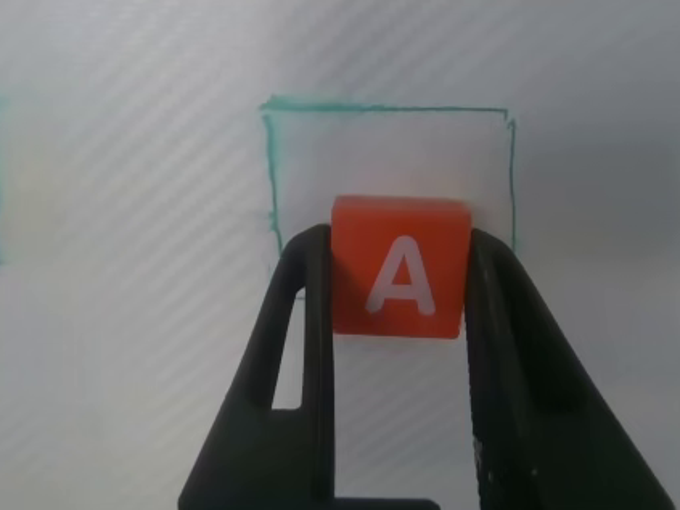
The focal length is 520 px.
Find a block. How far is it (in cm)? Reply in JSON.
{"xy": [401, 267], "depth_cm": 11.6}
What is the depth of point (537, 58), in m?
0.115
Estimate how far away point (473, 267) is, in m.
0.111
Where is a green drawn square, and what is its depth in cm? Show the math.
Location: (391, 116)
Endpoints: (269, 171), (512, 169)
Apparent span = √((512 − 269)² + (171 − 169)²) = 243 px
True span ≈ 5.7 cm
Depth = focal length × true span / apparent span = 520 × 5.7 / 243 = 12.2 cm
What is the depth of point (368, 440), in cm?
14.7
